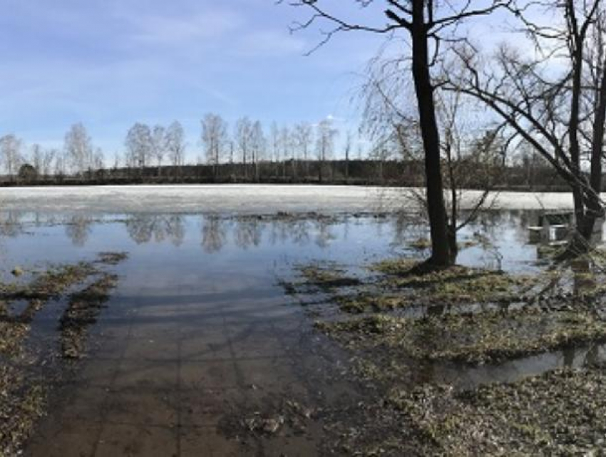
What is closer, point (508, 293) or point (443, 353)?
point (443, 353)

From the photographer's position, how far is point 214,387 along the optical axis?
640 centimetres

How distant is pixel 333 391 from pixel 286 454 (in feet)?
4.59

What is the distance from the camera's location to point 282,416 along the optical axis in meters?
5.66

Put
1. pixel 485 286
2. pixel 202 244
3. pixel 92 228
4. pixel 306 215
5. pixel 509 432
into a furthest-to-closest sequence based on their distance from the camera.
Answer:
pixel 306 215 > pixel 92 228 > pixel 202 244 > pixel 485 286 > pixel 509 432

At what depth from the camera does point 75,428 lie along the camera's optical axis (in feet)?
17.7

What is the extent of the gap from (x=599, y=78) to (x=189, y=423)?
14.1m

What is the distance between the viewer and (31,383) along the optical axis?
642 centimetres

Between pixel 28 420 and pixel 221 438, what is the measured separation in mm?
1690

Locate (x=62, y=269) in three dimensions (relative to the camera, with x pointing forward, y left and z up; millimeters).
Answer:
(13602, 5111, -878)

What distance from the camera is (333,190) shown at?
57438 mm

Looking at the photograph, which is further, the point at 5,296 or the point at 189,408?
the point at 5,296

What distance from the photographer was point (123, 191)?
55562 millimetres

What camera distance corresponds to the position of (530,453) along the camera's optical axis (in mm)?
4809

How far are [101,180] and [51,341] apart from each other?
73910 millimetres

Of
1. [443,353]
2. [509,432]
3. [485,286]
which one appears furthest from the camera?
[485,286]

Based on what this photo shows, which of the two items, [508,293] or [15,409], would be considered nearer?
[15,409]

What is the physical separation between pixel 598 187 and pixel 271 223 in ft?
48.6

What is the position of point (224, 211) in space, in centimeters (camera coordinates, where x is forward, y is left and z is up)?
(3472, 423, 93)

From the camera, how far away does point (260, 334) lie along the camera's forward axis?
8.45 metres

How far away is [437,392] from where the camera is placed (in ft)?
20.2

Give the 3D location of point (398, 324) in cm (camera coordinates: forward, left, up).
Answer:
(866, -130, -130)

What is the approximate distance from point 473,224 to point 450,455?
23501 mm
